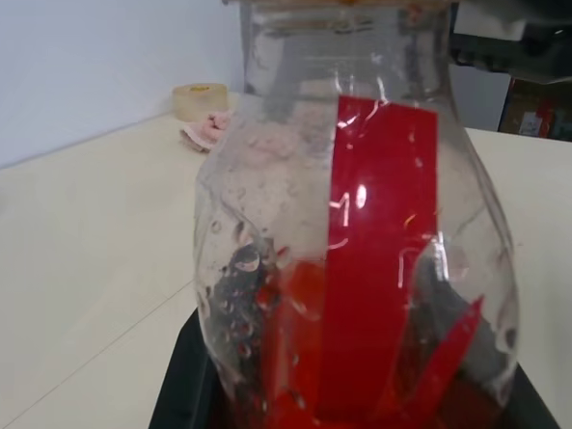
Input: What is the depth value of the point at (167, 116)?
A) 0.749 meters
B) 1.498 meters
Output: A) 0.749 meters
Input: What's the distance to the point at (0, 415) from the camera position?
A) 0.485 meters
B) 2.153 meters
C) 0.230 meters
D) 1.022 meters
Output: C) 0.230 meters
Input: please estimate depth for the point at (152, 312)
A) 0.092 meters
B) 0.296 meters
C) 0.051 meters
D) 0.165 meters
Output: B) 0.296 meters
